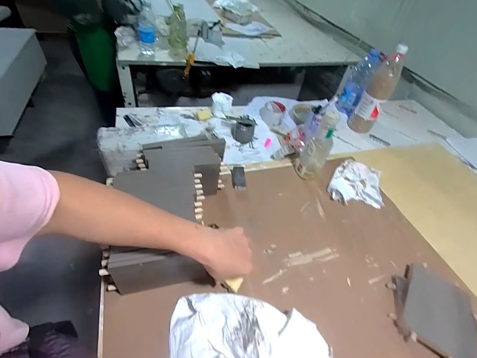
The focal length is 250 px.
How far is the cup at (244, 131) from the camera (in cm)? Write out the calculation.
Edges: (243, 119), (243, 144)
Actual size ≈ 8.3 cm
Size in the image = 144 - 119 = 25 px
Distance from the camera = focal length * actual size / size in the image = 250 * 8.3 / 25 = 83.0 cm
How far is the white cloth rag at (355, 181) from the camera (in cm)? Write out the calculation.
Edges: (326, 188), (379, 188)
Actual size ≈ 15.4 cm
Size in the image = 379 - 326 = 53 px
Distance from the camera = focal length * actual size / size in the image = 250 * 15.4 / 53 = 72.6 cm
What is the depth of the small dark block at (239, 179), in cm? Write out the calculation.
Edges: (237, 166), (240, 190)
Actual size ≈ 6.5 cm
Size in the image = sqrt((240 - 237)^2 + (190 - 166)^2) = 24 px
Distance from the camera = focal length * actual size / size in the image = 250 * 6.5 / 24 = 67.7 cm
